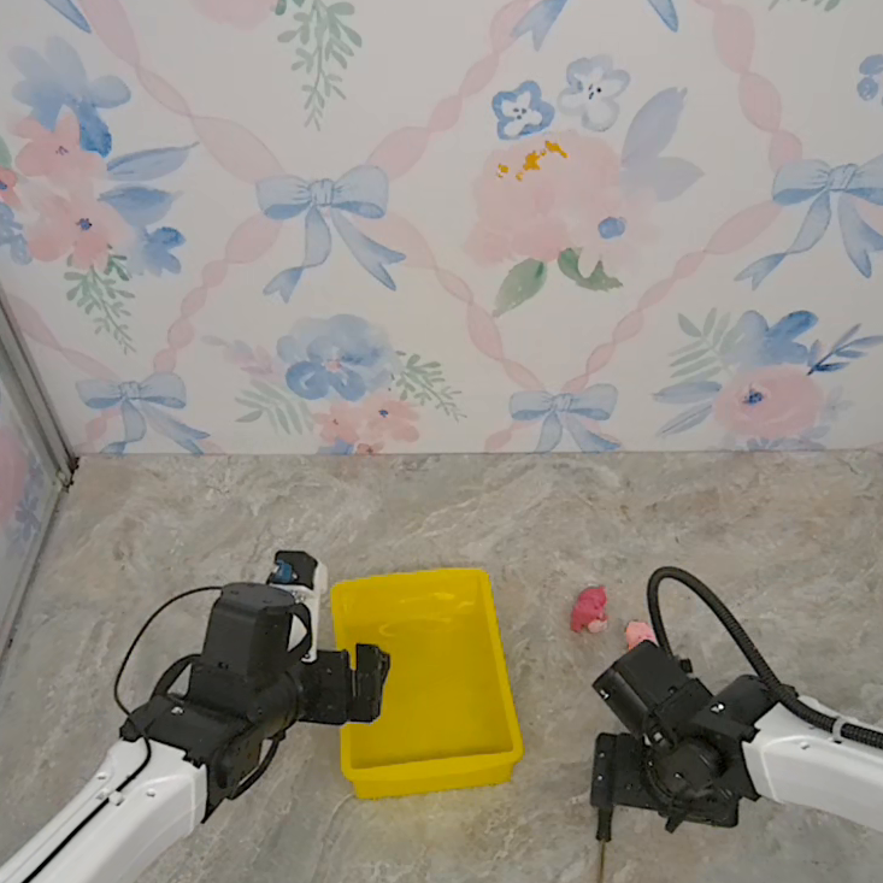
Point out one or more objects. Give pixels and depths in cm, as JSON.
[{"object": "dark pink small toy", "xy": [590, 612], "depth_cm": 103.0}]
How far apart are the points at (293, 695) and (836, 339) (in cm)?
81.7
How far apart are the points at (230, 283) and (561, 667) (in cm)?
59.0
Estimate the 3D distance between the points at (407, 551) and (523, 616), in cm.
17.1
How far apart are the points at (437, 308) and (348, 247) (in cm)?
12.8
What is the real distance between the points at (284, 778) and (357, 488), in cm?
41.4
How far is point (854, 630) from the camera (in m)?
1.061
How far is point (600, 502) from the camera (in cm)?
118.2
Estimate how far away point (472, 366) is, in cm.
114.2
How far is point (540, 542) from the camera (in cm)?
114.3
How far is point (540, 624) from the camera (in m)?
1.062
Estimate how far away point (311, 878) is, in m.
0.877
